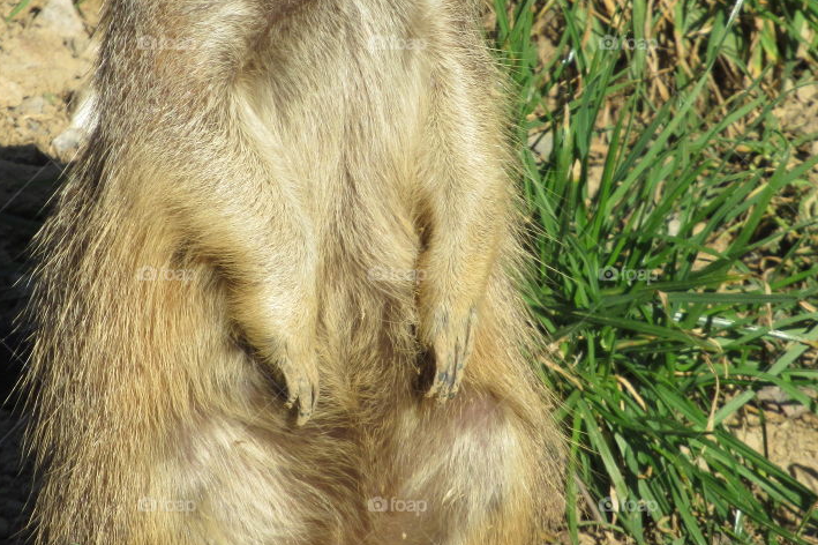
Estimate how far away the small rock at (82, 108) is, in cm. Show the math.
Endpoints: (91, 88), (78, 131)
Physical size ≈ 11.4 cm
Size in the image = √((91 − 78)² + (131 − 88)²) = 45 px
Focal length ≈ 1410 px
Distance = focal length × physical size / size in the image = 1410 × 11.4 / 45 = 357.2 cm
